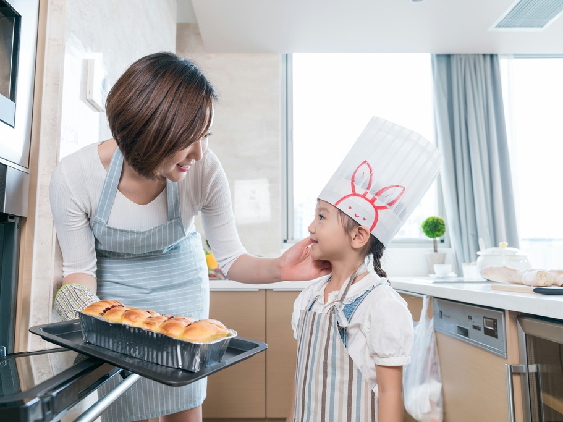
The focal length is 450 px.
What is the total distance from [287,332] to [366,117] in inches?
70.6

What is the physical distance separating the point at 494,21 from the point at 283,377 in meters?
2.47

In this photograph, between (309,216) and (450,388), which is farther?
(309,216)

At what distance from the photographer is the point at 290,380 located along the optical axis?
7.67 ft

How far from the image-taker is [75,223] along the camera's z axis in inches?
41.9

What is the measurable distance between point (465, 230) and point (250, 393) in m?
1.80

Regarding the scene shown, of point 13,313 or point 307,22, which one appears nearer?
point 13,313

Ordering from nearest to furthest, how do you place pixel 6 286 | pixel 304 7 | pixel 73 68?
pixel 6 286 → pixel 73 68 → pixel 304 7

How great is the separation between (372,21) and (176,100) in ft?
7.48

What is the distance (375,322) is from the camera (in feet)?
3.26

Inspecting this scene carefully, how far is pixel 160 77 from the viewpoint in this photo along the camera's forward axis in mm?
892

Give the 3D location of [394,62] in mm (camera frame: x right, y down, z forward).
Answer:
(860, -1129, 3463)

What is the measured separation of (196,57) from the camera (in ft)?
10.5

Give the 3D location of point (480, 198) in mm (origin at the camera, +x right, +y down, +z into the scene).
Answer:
(1352, -84, 3104)

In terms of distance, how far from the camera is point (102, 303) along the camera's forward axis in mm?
779

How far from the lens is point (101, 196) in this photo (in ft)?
3.51

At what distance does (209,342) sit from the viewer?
0.61m

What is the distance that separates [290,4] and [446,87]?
1367mm

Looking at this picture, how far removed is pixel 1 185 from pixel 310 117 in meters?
2.67

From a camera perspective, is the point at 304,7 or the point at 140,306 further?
the point at 304,7

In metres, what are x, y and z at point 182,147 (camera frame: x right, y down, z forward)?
(-0.20, -0.13, 0.91)

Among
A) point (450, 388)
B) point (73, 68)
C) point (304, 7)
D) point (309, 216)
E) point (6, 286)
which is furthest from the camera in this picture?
point (309, 216)

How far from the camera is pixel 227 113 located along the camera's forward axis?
318 cm
